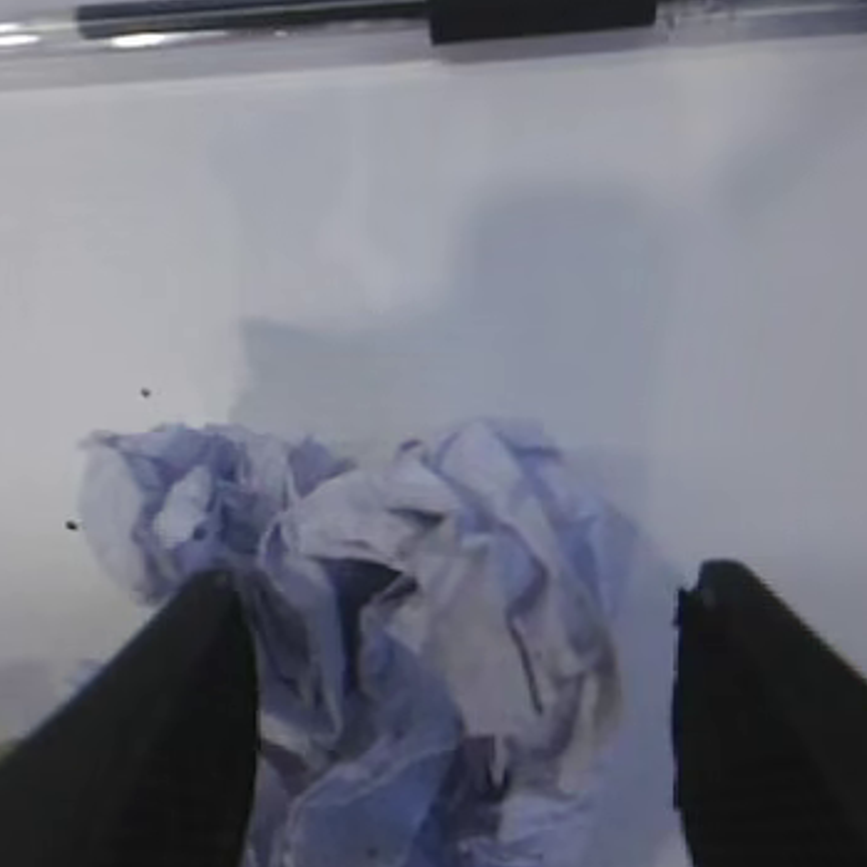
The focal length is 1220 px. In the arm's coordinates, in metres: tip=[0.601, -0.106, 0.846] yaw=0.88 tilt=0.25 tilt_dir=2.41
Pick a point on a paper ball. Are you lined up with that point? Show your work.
Paper ball: at (391, 667)
Where the gripper would land: (459, 601)
Offset right in the picture ≈ -0.007 m
Offset up in the picture ≈ -0.014 m
Picture right, in the arm's axes = (cos(yaw), sin(yaw)) = (cos(0.88), sin(0.88)) = (0.637, 0.771)
Picture up, in the arm's axes = (-sin(yaw), cos(yaw)) = (-0.771, 0.637)
Move = offset right · picture right + offset up · picture up = -0.007 · (0.637, 0.771) + (-0.014) · (-0.771, 0.637) = (0.006, -0.014) m
Target = tip + move = (0.601, -0.106) + (0.006, -0.014) = (0.607, -0.120) m
Distance to move = √(0.006² + (-0.014)²) = 0.015 m
Lined up (within 0.02 m)? 0.015 < 0.02, so yes
